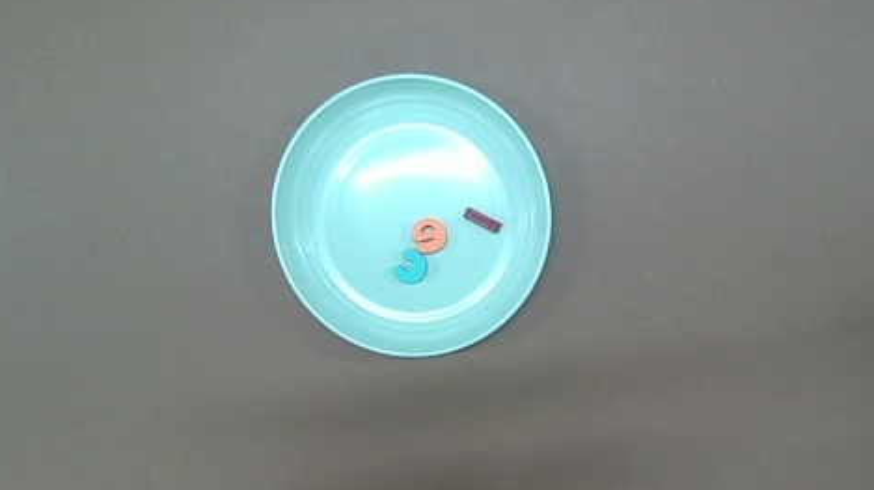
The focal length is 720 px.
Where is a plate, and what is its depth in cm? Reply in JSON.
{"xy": [407, 149], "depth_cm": 51.9}
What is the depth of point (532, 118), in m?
0.525
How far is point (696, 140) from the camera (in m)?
0.532
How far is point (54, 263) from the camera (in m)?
0.530
